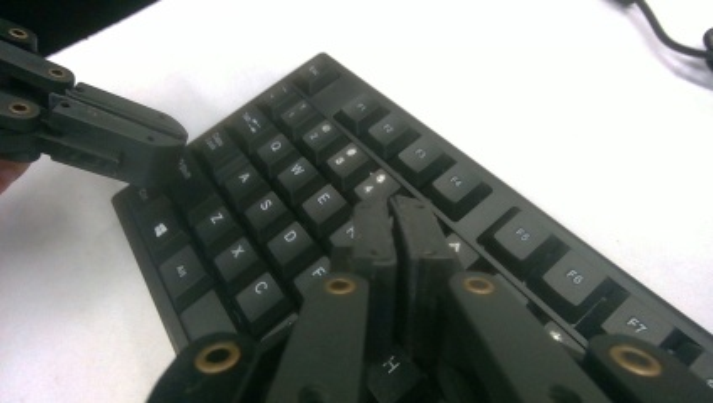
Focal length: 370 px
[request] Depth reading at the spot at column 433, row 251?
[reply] 7.2 cm
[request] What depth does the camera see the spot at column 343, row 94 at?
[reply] 17.3 cm
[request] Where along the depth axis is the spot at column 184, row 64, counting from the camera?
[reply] 24.3 cm
